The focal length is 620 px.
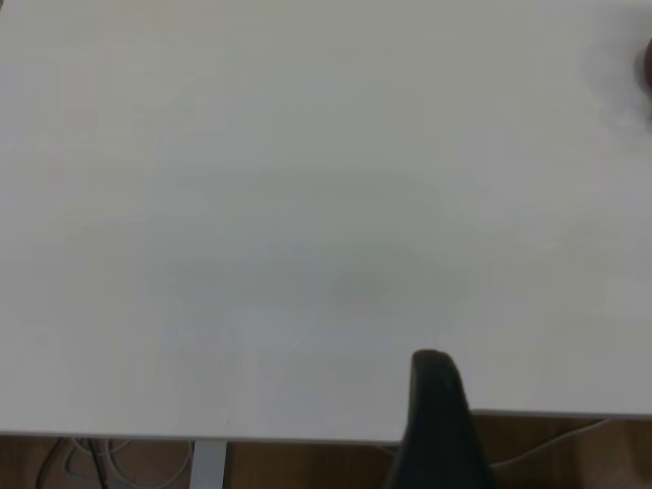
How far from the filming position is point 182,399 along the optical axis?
45.9 centimetres

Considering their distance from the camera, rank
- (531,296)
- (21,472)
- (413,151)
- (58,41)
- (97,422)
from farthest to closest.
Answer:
(21,472) > (58,41) > (413,151) > (531,296) > (97,422)

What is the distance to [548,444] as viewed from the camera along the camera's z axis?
1.422 metres

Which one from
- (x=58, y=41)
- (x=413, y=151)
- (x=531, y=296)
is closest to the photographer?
(x=531, y=296)

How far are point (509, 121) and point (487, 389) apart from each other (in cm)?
24.3

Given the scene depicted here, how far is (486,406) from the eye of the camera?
0.458 m

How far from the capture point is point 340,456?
130.9 centimetres

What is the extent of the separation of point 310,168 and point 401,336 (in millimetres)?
167

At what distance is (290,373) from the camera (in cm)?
46.7

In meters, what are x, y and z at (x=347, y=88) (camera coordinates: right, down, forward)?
(0.014, -0.151, 0.575)

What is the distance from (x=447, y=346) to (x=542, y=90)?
262 mm

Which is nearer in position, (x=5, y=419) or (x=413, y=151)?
(x=5, y=419)

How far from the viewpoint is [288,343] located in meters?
0.476

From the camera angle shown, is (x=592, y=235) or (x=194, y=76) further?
(x=194, y=76)

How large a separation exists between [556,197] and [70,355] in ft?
1.340

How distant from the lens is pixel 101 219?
20.44 inches

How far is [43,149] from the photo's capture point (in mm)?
547

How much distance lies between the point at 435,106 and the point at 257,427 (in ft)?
1.047

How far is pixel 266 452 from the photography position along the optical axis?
1317mm

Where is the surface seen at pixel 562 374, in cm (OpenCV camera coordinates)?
(17.1, 9.1, 46.8)

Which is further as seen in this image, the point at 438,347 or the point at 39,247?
the point at 39,247

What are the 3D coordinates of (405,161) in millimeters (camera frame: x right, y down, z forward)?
(64, -79, 543)

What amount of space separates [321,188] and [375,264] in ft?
0.271
